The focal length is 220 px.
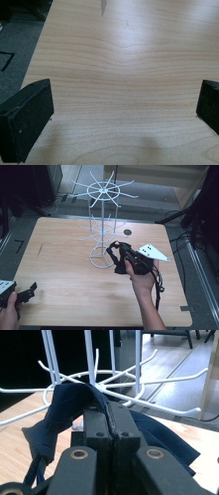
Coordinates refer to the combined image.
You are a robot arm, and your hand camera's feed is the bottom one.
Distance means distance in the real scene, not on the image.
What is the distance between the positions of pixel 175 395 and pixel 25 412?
1.544 metres

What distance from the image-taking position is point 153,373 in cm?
232.4

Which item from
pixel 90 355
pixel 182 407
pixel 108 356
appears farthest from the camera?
pixel 182 407

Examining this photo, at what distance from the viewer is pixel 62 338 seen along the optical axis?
139.5cm

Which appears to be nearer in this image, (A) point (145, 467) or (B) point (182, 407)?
(A) point (145, 467)

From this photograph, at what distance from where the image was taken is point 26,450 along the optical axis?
1.437ft

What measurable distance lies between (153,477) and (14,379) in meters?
1.377

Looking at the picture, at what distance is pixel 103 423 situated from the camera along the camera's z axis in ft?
0.294

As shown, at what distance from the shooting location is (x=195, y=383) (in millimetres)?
2073

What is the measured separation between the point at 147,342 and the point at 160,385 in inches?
59.12

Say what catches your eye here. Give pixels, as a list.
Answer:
- cloth band (62,412)

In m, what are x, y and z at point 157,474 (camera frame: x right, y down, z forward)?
(0.013, 0.017, 0.063)

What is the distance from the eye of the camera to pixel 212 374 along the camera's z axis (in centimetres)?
139.8

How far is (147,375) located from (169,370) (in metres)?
0.265

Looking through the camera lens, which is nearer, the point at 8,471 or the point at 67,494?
the point at 67,494

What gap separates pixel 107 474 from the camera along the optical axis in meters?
0.084

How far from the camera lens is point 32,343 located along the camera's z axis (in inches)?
52.72

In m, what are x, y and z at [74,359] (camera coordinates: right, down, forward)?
(-0.239, -0.363, 1.454)
